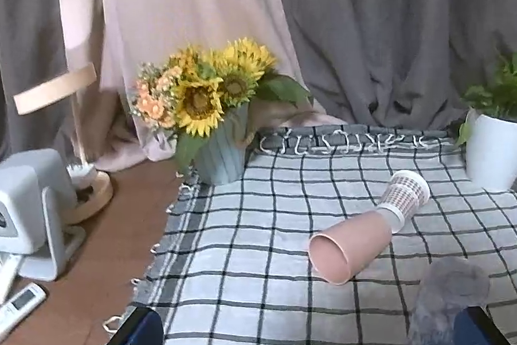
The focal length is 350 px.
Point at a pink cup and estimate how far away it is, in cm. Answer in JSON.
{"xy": [348, 245], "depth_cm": 43.5}
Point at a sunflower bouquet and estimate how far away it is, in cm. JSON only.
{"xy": [183, 98], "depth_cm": 51.8}
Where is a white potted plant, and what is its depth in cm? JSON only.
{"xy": [498, 129], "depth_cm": 55.9}
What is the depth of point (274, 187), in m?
0.673
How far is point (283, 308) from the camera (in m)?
0.434
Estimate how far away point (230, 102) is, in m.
0.532
